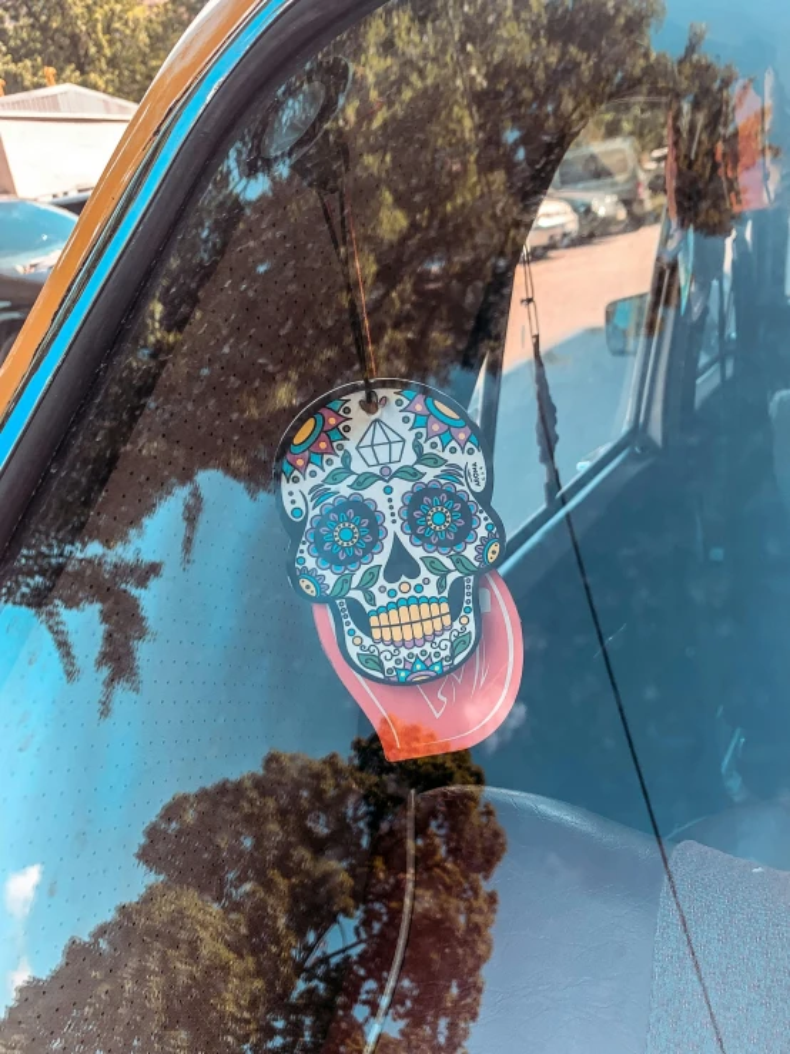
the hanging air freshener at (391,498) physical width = 0.061 m.
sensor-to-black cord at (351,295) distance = 0.365 m.
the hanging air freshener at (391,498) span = 0.202 m.
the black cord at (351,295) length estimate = 0.067 m.
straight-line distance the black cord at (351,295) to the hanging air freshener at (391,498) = 0.064 m.
